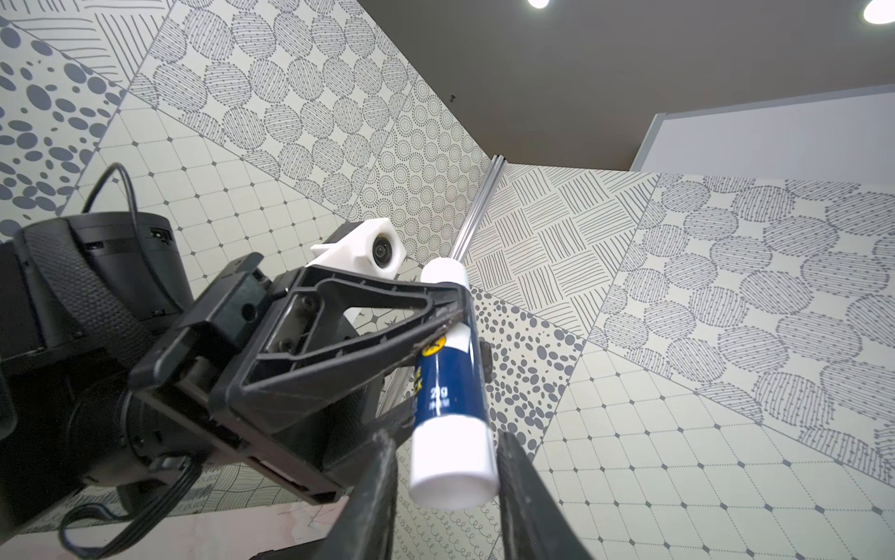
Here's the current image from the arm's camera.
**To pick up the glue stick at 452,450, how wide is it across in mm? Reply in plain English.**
21 mm or so.

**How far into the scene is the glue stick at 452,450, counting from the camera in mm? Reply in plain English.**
It's about 83 mm away.

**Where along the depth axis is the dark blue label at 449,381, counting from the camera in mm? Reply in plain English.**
About 97 mm from the camera.

